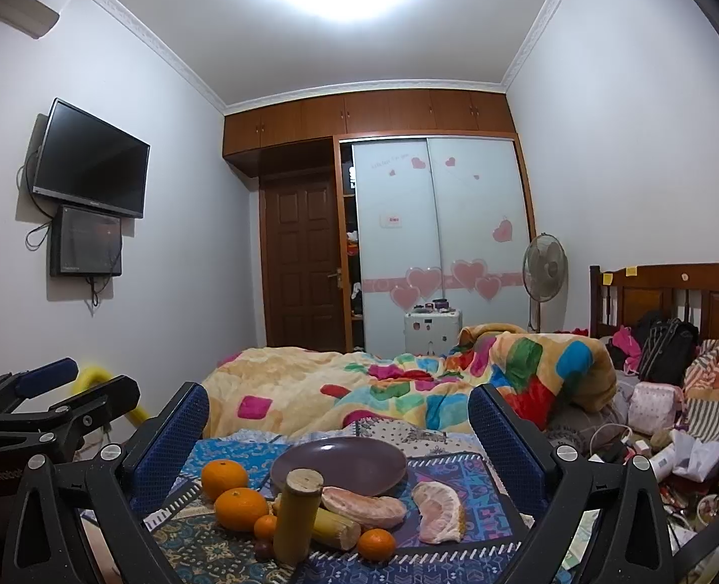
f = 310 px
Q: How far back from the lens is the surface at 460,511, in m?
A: 0.27 meters
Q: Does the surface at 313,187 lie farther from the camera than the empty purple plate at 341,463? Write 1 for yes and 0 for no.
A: 1
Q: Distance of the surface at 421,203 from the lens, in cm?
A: 230 centimeters
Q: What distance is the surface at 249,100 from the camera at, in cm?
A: 230 centimeters
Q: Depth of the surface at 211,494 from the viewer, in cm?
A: 31 centimeters
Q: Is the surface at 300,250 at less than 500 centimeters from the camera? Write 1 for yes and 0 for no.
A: 1
